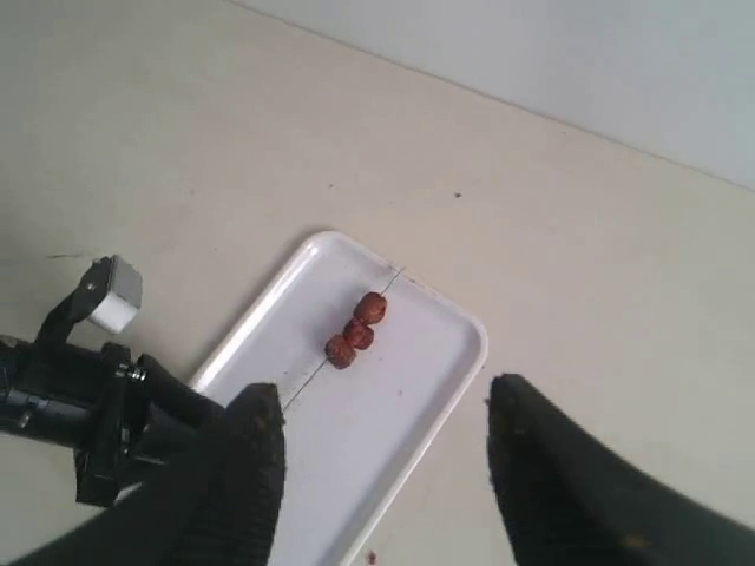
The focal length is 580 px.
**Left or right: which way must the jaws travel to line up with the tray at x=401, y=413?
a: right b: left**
a: right

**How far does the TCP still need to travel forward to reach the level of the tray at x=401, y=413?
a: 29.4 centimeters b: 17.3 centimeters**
a: 29.4 centimeters

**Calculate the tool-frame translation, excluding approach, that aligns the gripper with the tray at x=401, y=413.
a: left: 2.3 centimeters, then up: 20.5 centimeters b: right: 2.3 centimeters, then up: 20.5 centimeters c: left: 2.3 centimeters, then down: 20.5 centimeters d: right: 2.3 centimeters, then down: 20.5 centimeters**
d: right: 2.3 centimeters, then down: 20.5 centimeters

